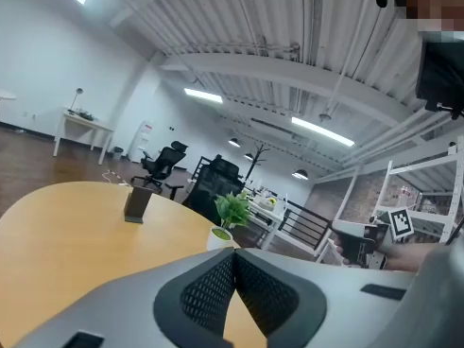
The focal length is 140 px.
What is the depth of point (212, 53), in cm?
235.4
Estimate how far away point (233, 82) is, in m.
3.277
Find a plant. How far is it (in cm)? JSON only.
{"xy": [232, 213], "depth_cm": 58.7}
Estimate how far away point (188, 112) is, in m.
4.980
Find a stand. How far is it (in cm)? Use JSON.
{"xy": [136, 202], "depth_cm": 52.5}
